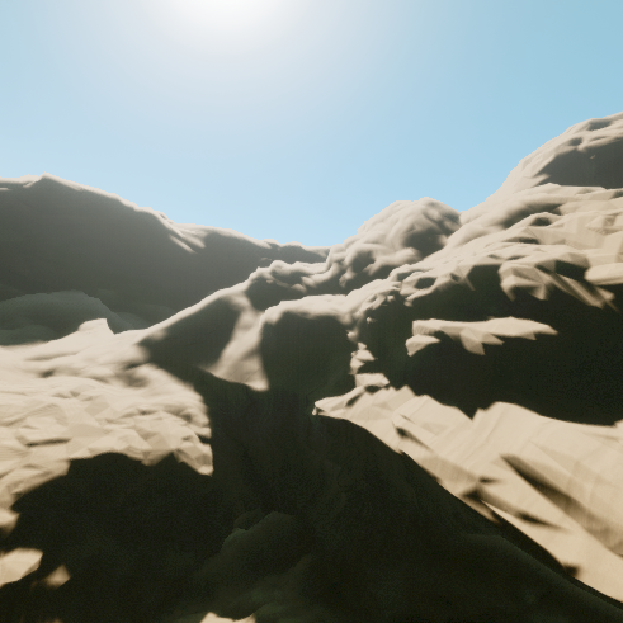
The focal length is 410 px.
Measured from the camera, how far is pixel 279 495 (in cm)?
2099

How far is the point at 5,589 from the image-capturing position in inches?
483

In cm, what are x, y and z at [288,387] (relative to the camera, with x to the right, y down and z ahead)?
(-118, 400, 2093)

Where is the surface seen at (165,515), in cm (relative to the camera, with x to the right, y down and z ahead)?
(-614, 864, 1683)

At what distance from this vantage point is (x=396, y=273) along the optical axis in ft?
67.1

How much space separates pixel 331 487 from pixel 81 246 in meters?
37.7

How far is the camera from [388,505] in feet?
49.8

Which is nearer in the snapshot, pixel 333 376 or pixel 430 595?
pixel 430 595

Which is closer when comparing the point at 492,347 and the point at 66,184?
the point at 492,347

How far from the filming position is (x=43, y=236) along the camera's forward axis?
40.8 meters

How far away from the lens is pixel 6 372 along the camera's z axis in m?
21.1

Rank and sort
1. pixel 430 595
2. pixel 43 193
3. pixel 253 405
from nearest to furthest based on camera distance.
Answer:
pixel 430 595, pixel 253 405, pixel 43 193

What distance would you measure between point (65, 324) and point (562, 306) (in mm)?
31232

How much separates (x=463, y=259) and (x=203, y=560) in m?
17.1

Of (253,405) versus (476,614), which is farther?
(253,405)

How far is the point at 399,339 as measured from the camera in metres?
18.4

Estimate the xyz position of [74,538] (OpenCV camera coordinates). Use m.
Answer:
(-8.74, 8.40, 14.75)

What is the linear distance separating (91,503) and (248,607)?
292 inches

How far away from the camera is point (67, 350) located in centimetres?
2457

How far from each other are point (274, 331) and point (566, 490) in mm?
17121

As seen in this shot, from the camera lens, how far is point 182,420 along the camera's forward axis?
2028cm

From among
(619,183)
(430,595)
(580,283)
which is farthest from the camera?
(619,183)

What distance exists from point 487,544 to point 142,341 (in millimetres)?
21927
